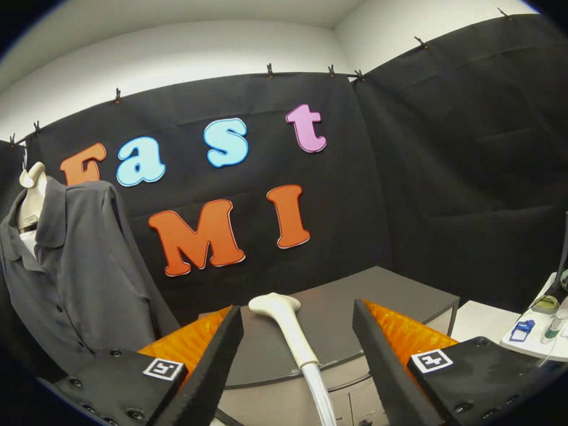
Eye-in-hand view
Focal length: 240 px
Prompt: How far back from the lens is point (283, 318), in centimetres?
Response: Around 44.5 cm.

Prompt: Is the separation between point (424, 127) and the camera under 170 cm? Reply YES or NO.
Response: YES.

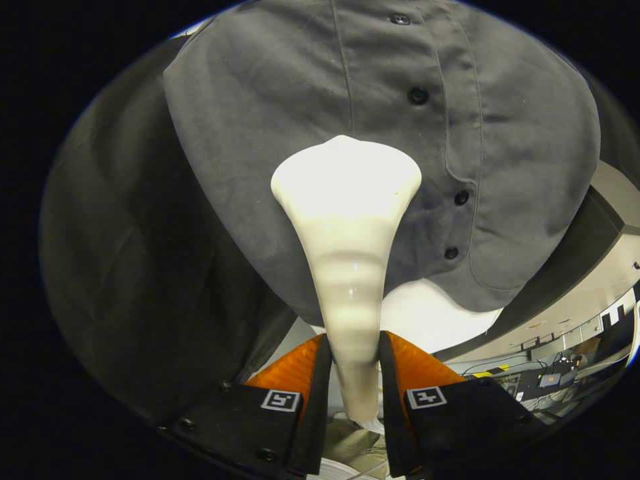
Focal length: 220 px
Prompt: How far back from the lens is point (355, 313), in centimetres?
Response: Around 12.1 cm.

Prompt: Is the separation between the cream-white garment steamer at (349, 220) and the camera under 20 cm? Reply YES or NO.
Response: YES.

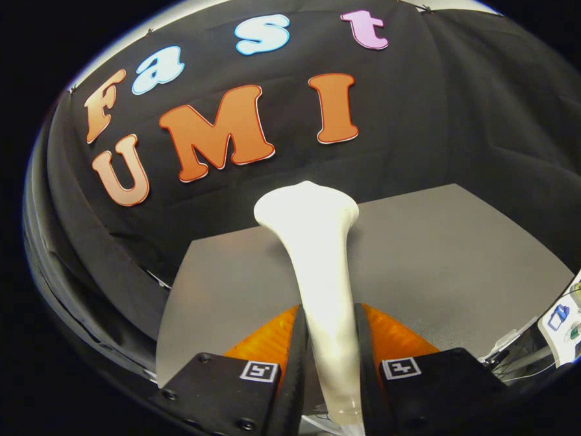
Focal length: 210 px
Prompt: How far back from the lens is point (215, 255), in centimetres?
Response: Around 29.8 cm.

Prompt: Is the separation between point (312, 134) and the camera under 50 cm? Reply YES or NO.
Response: NO.

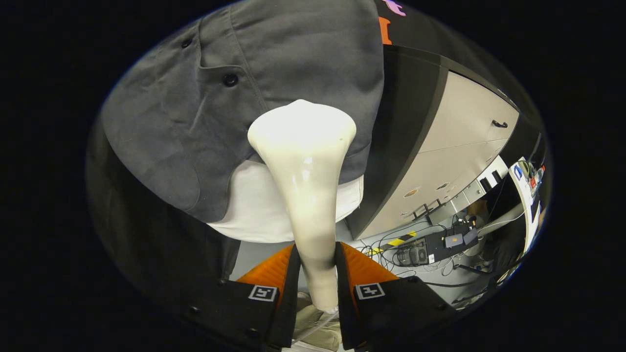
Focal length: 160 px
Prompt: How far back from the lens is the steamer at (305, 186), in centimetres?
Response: Around 12.6 cm.

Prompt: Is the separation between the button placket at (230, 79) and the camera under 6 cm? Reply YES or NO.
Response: NO.

